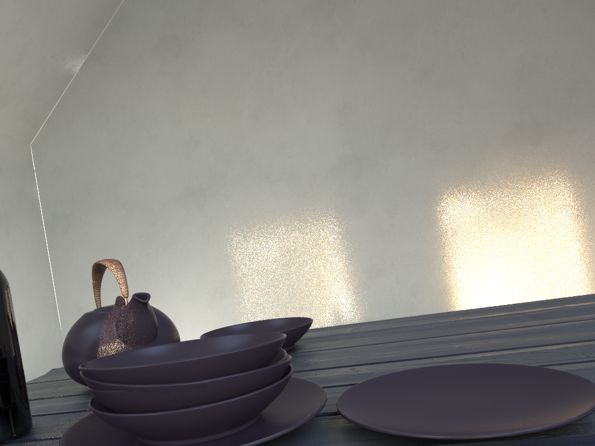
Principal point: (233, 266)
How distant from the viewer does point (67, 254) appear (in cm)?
461

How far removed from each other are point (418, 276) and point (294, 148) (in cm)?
140

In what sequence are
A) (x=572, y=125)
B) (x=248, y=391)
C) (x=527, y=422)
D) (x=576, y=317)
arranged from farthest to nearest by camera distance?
1. (x=572, y=125)
2. (x=576, y=317)
3. (x=248, y=391)
4. (x=527, y=422)

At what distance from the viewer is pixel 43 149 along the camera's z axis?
462 centimetres

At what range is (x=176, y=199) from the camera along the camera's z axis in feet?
14.3

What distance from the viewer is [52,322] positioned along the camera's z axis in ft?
14.8

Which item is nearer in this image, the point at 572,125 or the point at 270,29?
the point at 572,125

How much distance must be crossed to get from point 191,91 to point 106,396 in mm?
4135

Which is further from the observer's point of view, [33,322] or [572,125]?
[33,322]

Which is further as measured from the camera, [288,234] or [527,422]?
[288,234]

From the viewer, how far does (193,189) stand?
170 inches

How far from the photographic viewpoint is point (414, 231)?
3.95m

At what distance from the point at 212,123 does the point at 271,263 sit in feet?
4.18

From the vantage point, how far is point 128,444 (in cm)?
53

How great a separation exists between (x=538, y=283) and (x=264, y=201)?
216 centimetres

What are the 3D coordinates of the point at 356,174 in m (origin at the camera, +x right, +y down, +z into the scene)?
(0.97, -0.73, 4.03)

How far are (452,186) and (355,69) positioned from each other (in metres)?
1.18

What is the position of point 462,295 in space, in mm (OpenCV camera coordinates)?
(1739, 222, 3889)

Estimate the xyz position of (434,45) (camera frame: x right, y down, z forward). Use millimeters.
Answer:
(1538, -1682, 3871)

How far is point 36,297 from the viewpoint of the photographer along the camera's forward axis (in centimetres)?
436

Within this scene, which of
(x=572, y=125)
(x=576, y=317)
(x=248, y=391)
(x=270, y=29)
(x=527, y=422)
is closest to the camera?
(x=527, y=422)

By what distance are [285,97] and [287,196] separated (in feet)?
2.62

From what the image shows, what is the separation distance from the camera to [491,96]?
3797 millimetres
